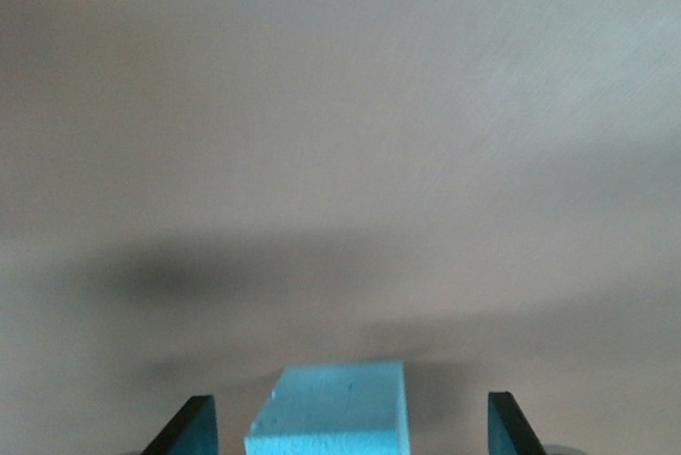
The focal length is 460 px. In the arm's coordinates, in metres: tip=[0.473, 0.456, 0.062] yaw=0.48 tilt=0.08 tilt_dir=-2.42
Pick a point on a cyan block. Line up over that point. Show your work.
Cyan block: pixel (332, 446)
Going straight down, the gripper lands at: (371, 337)
Error right in the picture: about -0.008 m
Error up in the picture: about -0.017 m
Picture right, in the arm's axes = (cos(yaw), sin(yaw)) = (cos(0.48), sin(0.48)) = (0.887, 0.462)
Picture up, in the arm's axes = (-sin(yaw), cos(yaw)) = (-0.462, 0.887)
Move = error right * picture right + error up * picture up = -0.008 * (0.887, 0.462) + (-0.017) * (-0.462, 0.887) = (0.001, -0.019) m
Goal = tip + move = (0.473, 0.456) + (0.001, -0.019) = (0.474, 0.437) m
Length of the move = sqrt(0.001^2 + (-0.019)^2) = 0.019 m
Already lined up (within 0.02 m)? 0.019 < 0.02, so yes
